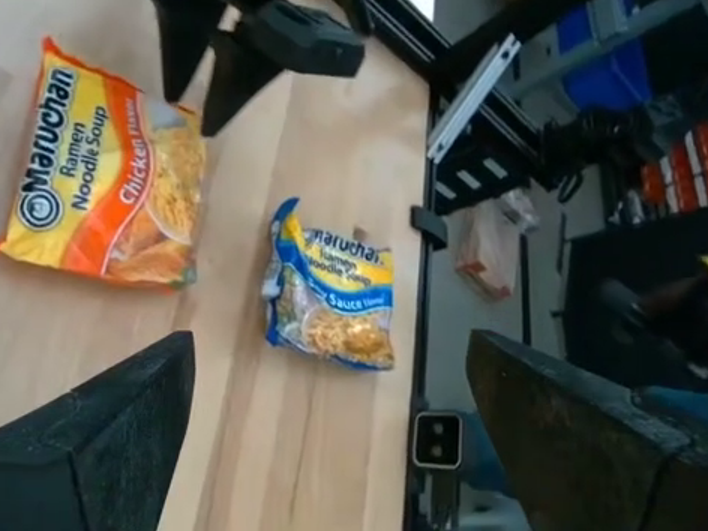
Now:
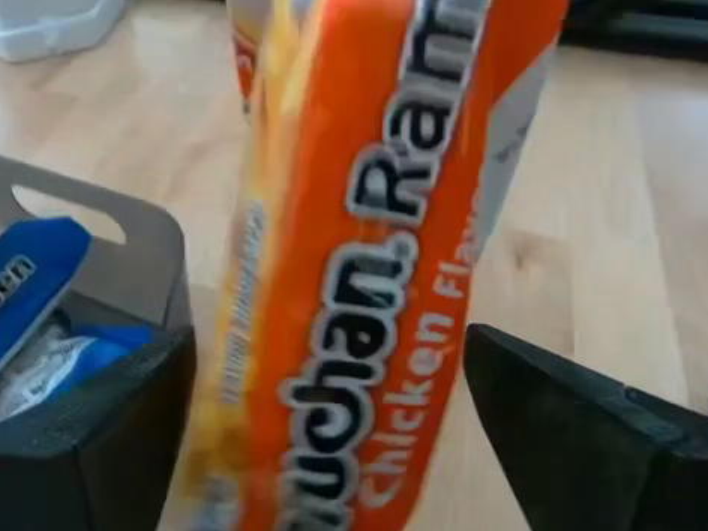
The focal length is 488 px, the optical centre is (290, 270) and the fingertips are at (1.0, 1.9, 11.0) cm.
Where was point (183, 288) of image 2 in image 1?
out of view
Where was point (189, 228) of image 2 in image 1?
out of view
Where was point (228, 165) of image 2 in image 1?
out of view
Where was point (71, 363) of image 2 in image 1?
out of view
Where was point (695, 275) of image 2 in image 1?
[295, 151]
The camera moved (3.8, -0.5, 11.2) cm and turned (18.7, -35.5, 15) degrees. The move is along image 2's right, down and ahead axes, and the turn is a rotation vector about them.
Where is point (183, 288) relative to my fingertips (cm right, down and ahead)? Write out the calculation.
Same point in image 1: out of view, so can't triangulate
Depth ≈ 17.8 cm
Right of the camera = (x − centre x) × depth / focal length = (183 − 290) × 17.8 / 488 = -3.9 cm
Down from the camera = (y − centre y) × depth / focal length = (288 − 270) × 17.8 / 488 = 0.7 cm
From the fingertips = (right, down, depth) − fingertips = (-3.9, 0.7, 17.8) − (1.0, 1.9, 11.0) = (-4.9, -1.2, 6.8) cm
If I closed now, would that point be between the fingertips? no
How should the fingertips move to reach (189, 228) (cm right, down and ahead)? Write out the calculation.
Same point in image 1: out of view, so can't triangulate
Depth ≈ 27.3 cm
Right of the camera = (x − centre x) × depth / focal length = (189 − 290) × 27.3 / 488 = -5.7 cm
Down from the camera = (y − centre y) × depth / focal length = (228 − 270) × 27.3 / 488 = -2.3 cm
From the fingertips = (right, down, depth) − fingertips = (-5.7, -2.3, 27.3) − (1.0, 1.9, 11.0) = (-6.7, -4.2, 16.3) cm
If I closed now, would that point be between the fingertips? no
